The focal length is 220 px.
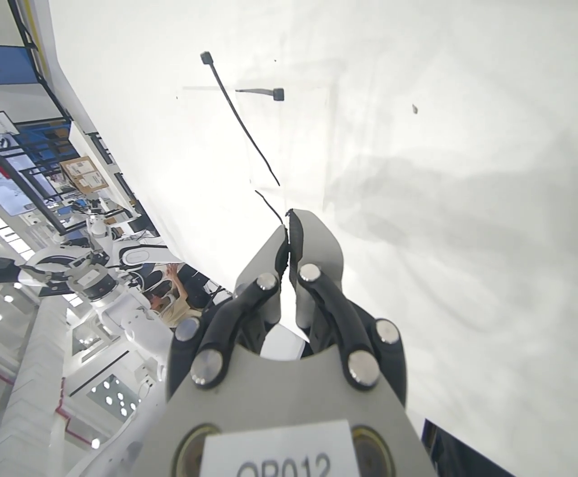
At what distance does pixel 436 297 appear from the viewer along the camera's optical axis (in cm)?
14.2

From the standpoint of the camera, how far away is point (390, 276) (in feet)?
0.52

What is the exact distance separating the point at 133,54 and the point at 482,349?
0.44 metres

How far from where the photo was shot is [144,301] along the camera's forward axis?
586mm

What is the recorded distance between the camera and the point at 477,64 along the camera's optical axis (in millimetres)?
80

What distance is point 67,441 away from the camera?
11.629ft

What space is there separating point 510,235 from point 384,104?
90 mm

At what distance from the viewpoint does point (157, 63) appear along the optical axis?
0.21 meters

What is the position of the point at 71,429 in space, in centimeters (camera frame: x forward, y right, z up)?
(370.5, -419.6, -381.4)

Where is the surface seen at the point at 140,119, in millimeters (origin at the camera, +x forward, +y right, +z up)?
(318, -240, 173)

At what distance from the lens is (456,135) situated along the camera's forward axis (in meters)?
0.10

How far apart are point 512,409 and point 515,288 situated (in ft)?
0.36

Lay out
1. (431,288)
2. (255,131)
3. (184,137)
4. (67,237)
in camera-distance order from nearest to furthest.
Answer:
(431,288) → (255,131) → (184,137) → (67,237)

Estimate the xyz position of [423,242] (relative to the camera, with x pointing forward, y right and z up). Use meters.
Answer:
(0.129, 0.083, -0.009)

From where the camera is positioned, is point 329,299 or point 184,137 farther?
point 184,137

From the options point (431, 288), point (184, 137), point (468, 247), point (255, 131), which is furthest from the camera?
point (184, 137)

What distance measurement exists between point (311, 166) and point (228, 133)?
0.10 meters

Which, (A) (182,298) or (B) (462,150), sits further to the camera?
(A) (182,298)

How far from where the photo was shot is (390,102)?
104 millimetres

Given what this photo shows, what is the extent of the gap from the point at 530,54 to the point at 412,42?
4.1cm

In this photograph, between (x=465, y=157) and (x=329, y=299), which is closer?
(x=329, y=299)

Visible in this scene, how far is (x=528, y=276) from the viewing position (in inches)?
4.05
